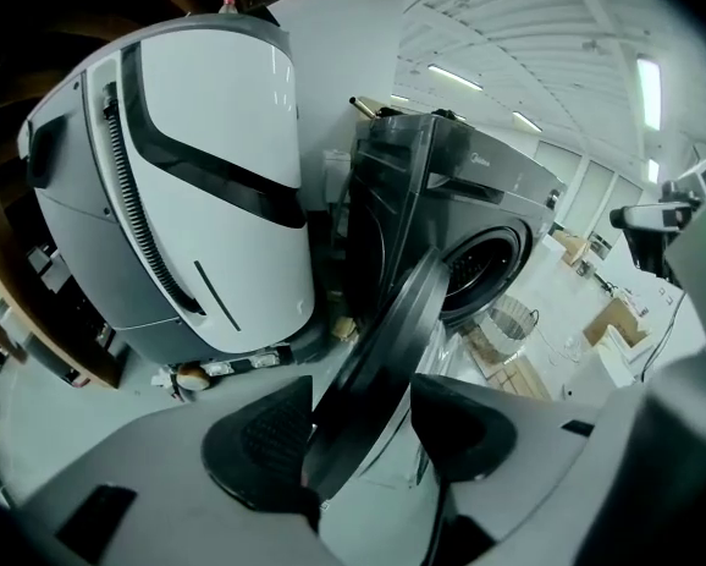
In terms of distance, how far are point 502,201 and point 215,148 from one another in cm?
56.7

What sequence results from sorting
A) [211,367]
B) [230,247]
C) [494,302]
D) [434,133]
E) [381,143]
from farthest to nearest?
1. [494,302]
2. [211,367]
3. [381,143]
4. [230,247]
5. [434,133]

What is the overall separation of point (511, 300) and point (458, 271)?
780 mm

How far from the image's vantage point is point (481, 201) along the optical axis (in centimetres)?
32.0

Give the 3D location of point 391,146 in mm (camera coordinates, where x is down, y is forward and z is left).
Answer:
(-307, 355, -84)

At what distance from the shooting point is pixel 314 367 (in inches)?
29.60

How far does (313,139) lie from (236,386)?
5.535ft

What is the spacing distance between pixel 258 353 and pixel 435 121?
81.0 cm

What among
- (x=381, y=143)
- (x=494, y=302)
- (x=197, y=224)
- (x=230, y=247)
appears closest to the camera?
(x=197, y=224)

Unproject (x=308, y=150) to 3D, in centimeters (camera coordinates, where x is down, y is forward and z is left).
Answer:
(-106.3, 129.5, 36.2)

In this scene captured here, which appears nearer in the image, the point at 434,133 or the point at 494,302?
the point at 434,133

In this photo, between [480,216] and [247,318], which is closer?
[480,216]

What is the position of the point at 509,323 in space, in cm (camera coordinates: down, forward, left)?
(28.8, 107.4, -113.2)

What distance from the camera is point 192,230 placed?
27.7 cm

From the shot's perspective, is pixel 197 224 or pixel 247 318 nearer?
pixel 197 224

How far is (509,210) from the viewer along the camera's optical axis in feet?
1.13

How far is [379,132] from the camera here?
406 mm

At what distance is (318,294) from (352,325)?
24.4 centimetres

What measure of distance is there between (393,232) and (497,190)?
0.807 feet

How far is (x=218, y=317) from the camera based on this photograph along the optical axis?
410 mm

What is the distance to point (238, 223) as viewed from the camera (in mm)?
317

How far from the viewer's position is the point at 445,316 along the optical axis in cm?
67.4

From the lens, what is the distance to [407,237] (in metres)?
0.36
